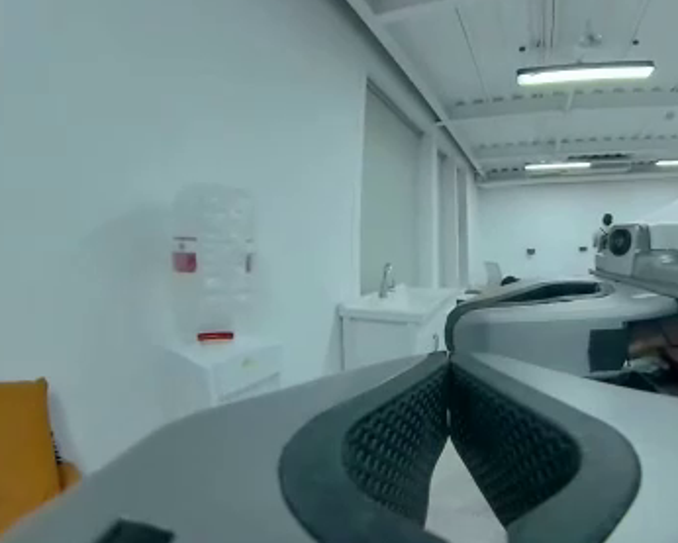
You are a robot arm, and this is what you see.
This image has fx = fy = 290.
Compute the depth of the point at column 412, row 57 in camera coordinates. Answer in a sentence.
The point at column 412, row 57 lies at roughly 2.31 m from the camera.
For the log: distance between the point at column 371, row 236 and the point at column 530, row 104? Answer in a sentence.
The actual distance between the point at column 371, row 236 and the point at column 530, row 104 is close to 2.57 m.
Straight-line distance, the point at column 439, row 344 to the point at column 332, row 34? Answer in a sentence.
The 3D distance between the point at column 439, row 344 and the point at column 332, row 34 comes to 2.36 m.
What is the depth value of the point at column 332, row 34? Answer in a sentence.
The camera sees the point at column 332, row 34 at a depth of 1.69 m.
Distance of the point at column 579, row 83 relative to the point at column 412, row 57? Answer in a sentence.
Measured point to point, the point at column 412, row 57 and the point at column 579, row 83 are 1.96 m apart.
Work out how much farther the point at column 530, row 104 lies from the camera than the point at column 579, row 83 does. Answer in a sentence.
Taking the point at column 579, row 83 as the reference, the point at column 530, row 104 is farther away by 0.57 m.
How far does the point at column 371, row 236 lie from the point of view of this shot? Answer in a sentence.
Along the camera's viewing axis, the point at column 371, row 236 is 2.56 m out.
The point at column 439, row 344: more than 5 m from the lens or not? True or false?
false
